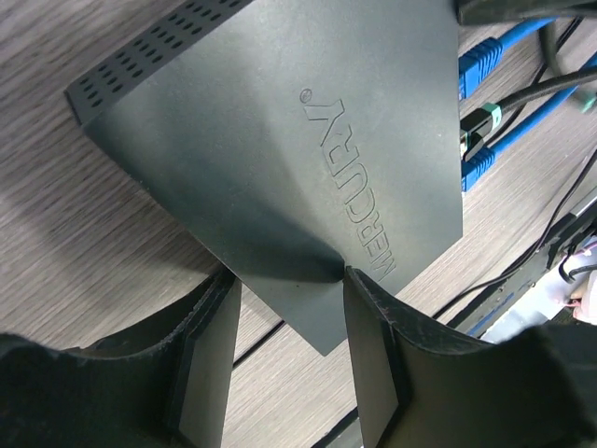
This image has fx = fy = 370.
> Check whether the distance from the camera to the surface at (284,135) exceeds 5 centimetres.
yes
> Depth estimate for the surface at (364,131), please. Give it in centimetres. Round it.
11
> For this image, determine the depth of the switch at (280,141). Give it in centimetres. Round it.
10
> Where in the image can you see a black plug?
(475,120)
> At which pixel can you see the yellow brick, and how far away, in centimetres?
can't see any yellow brick
